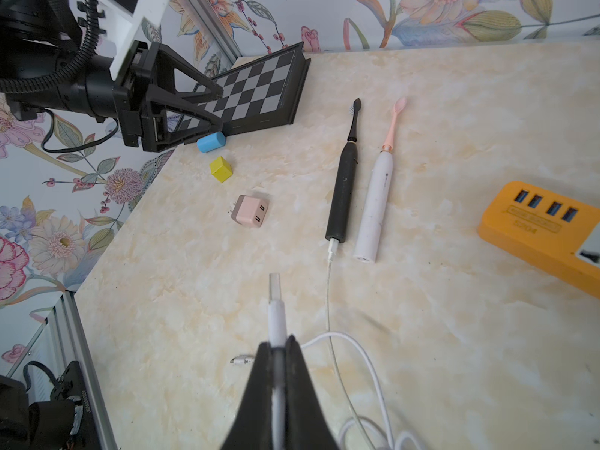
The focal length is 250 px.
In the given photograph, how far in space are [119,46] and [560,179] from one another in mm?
426

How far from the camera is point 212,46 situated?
2.150 feet

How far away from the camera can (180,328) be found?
15.07 inches

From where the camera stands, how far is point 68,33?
0.207 metres

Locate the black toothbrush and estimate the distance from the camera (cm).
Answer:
(342, 195), 32.6 cm

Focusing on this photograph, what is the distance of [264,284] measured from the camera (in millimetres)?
350

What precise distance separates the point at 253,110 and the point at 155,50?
0.226 meters

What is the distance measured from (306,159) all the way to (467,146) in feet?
0.687

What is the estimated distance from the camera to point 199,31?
619 mm

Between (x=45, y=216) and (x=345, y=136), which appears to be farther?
(x=45, y=216)

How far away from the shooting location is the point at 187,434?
31.4cm

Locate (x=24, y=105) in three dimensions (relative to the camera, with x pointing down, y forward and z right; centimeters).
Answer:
(-10.7, 21.4, -26.5)

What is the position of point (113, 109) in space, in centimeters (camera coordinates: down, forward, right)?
(-10.8, 23.2, -18.7)

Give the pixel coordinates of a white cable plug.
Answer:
(277, 312)

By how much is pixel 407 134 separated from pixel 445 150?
5.2 centimetres

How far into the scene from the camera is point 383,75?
407 millimetres

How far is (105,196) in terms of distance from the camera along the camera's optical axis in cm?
58.7

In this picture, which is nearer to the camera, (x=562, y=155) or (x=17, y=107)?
(x=17, y=107)

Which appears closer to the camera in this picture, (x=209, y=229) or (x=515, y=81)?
(x=515, y=81)
